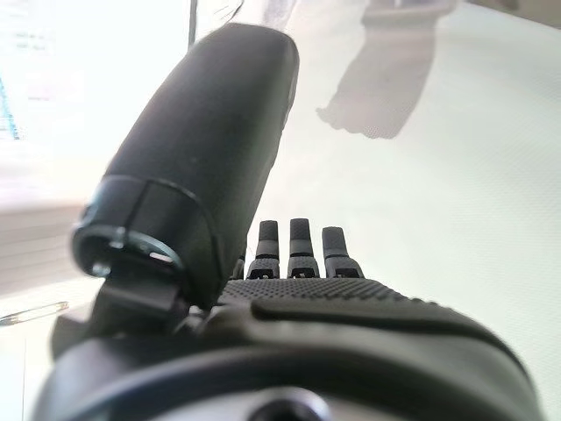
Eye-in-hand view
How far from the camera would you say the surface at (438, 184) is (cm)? Around 30.4 centimetres.
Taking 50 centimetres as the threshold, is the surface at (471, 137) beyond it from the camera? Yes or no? no
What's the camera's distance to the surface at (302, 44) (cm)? It's roughly 49.8 centimetres from the lens.
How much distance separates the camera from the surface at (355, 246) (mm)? I'd estimate 383 millimetres.
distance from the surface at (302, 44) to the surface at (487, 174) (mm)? Roughly 384 millimetres in a straight line.
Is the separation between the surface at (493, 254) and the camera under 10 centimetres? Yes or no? no
